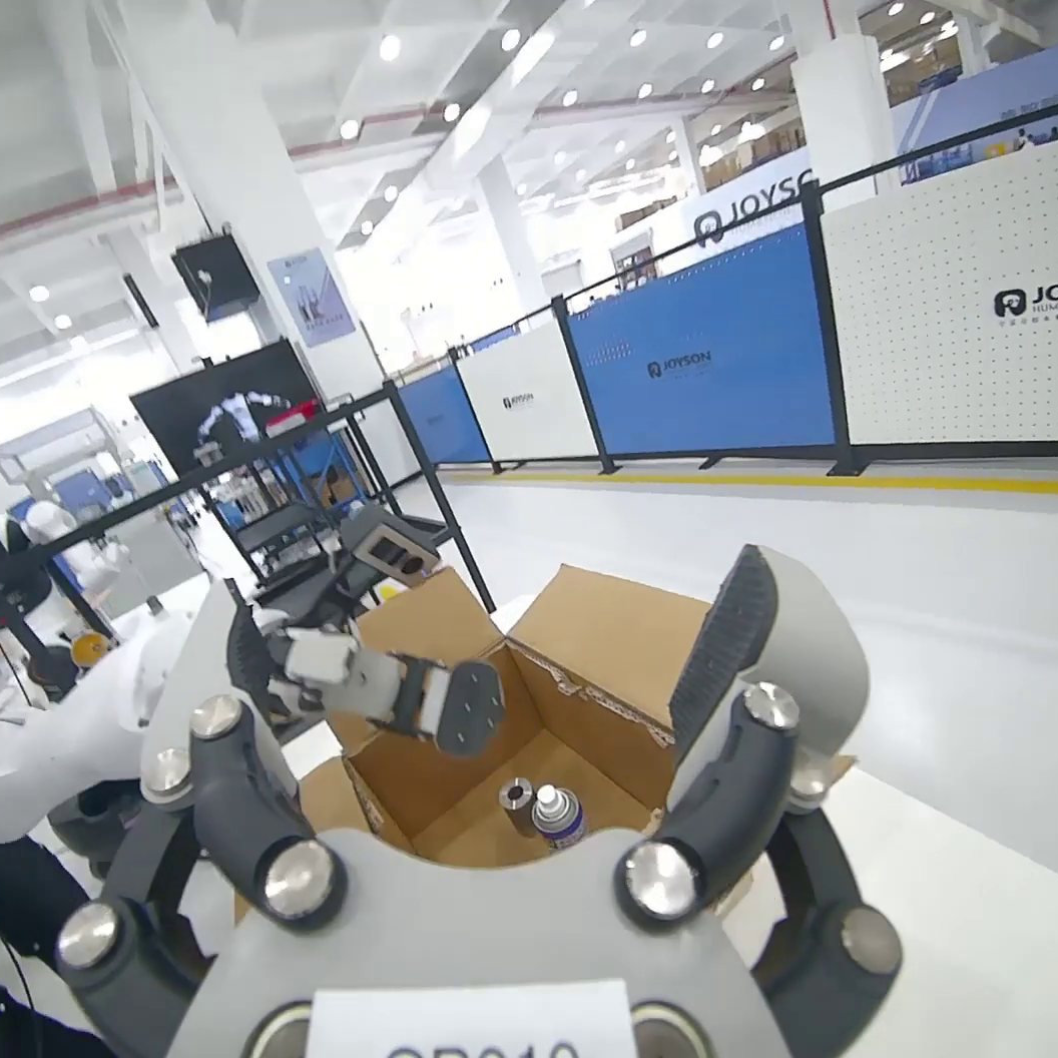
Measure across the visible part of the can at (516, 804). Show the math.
Actual span ≈ 5.5 cm
Opposite edges: (514, 779), (520, 833)
Apparent span = √((520 − 514)² + (833 − 779)²) = 54 px
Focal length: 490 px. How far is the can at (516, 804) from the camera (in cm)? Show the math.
Distance from the camera = focal length × actual span / apparent span = 490 × 5.5 / 54 = 49.9 cm
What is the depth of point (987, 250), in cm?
145.9
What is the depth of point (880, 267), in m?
1.738
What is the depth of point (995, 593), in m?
1.270
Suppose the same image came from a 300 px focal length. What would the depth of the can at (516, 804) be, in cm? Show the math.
Distance from the camera = focal length × actual span / apparent span = 300 × 5.5 / 54 = 30.6 cm
